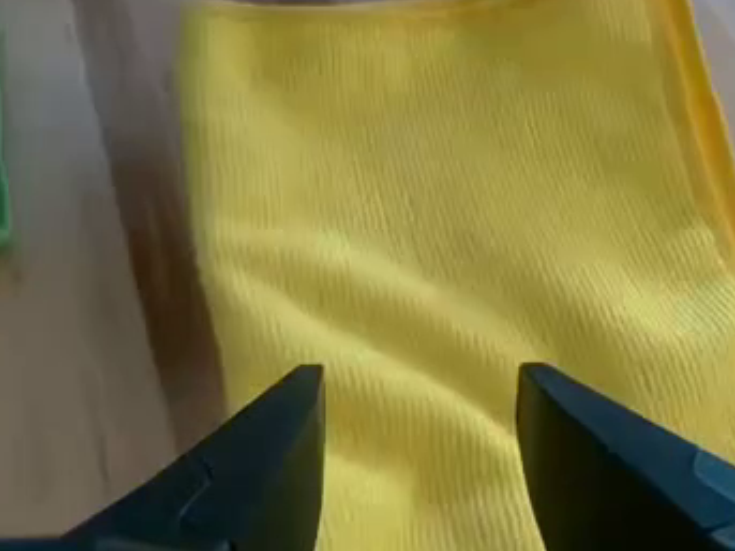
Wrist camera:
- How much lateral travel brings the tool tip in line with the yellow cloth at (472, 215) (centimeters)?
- right 2.2 cm
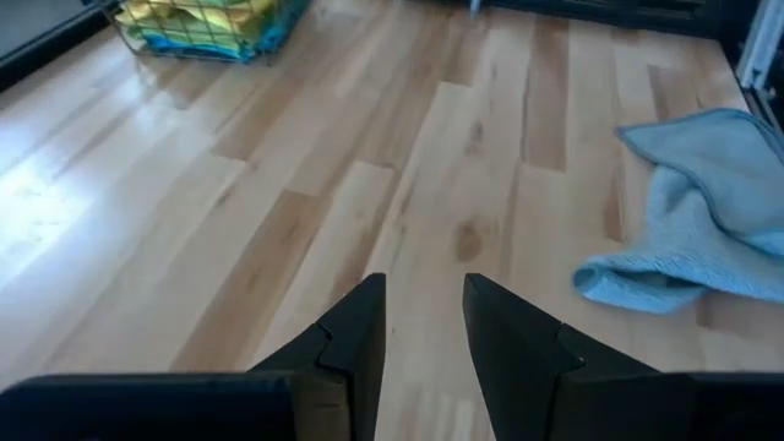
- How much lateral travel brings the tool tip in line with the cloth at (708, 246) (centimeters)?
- right 19.8 cm
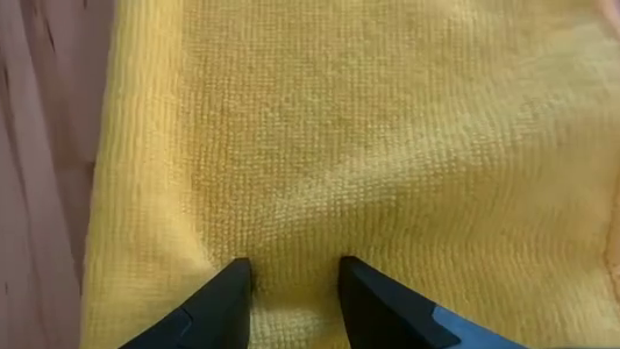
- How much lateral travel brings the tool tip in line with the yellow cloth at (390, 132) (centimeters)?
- right 2.6 cm
